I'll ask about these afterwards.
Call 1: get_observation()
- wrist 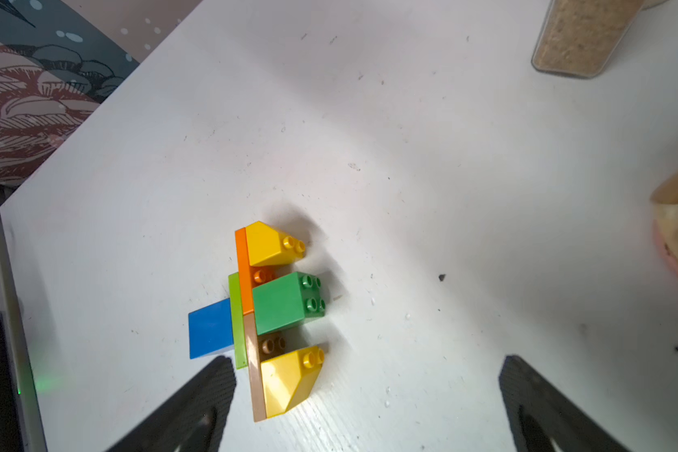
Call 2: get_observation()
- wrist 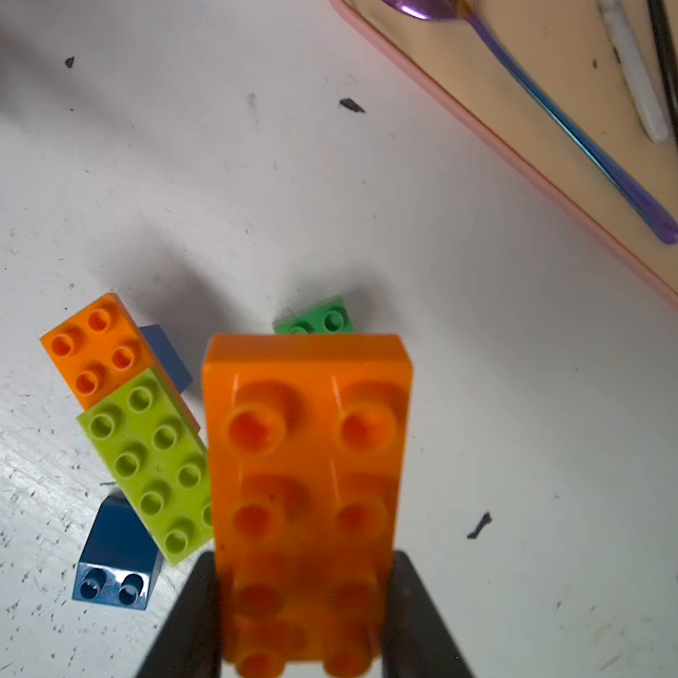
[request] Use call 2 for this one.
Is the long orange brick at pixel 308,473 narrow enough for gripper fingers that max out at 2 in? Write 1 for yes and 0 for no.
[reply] 1
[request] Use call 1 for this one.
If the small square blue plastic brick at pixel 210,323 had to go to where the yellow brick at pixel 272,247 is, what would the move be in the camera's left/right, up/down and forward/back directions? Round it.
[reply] right by 2 in; up by 2 in; forward by 0 in
